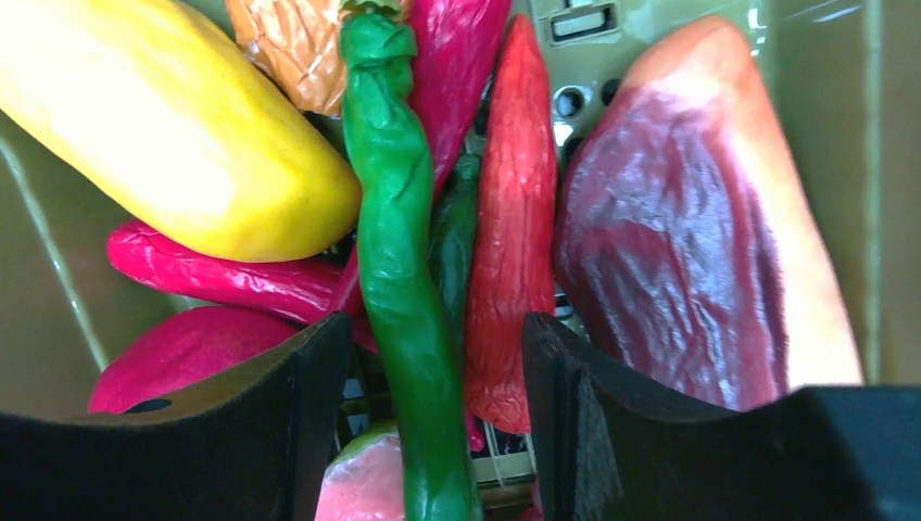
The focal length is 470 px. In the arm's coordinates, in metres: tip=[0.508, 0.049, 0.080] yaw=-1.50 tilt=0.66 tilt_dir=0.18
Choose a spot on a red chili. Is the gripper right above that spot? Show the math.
Red chili: at (513, 271)
Spot straight below the gripper: (435, 319)
Error right in the picture ≈ 0.025 m
Error up in the picture ≈ 0.014 m
Picture right, in the arm's axes = (cos(yaw), sin(yaw)) = (cos(-1.50), sin(-1.50)) = (0.071, -0.997)
Picture up, in the arm's axes = (-sin(yaw), cos(yaw)) = (0.997, 0.071)
Move = error right * picture right + error up * picture up = 0.025 * (0.071, -0.997) + 0.014 * (0.997, 0.071) = (0.016, -0.024) m
New position = tip + move = (0.508, 0.049) + (0.016, -0.024) = (0.524, 0.025) m
Distance to move = sqrt(0.016^2 + (-0.024)^2) = 0.029 m
Lined up (within 0.02 m)? 0.029 >= 0.02, so no
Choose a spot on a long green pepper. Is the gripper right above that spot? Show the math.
Long green pepper: at (381, 127)
Spot straight below the gripper: (435, 319)
Error right in the picture ≈ -0.013 m
Error up in the picture ≈ 0.058 m
Picture right, in the arm's axes = (cos(yaw), sin(yaw)) = (cos(-1.50), sin(-1.50)) = (0.071, -0.997)
Picture up, in the arm's axes = (-sin(yaw), cos(yaw)) = (0.997, 0.071)
Move = error right * picture right + error up * picture up = -0.013 * (0.071, -0.997) + 0.058 * (0.997, 0.071) = (0.057, 0.017) m
New position = tip + move = (0.508, 0.049) + (0.057, 0.017) = (0.565, 0.066) m
Distance to move = sqrt(0.057^2 + 0.017^2) = 0.059 m
Lined up (within 0.02 m)? 0.059 >= 0.02, so no
